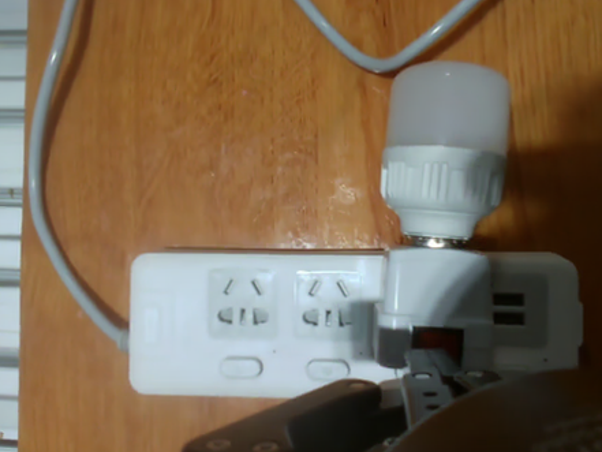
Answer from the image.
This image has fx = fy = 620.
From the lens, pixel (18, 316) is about 35.2 centimetres away.
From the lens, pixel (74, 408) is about 34.6 centimetres away.
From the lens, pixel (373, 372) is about 29.2 centimetres away.
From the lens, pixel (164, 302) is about 30.6 centimetres away.
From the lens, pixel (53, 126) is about 35.0 centimetres away.
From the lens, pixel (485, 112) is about 23.0 centimetres away.
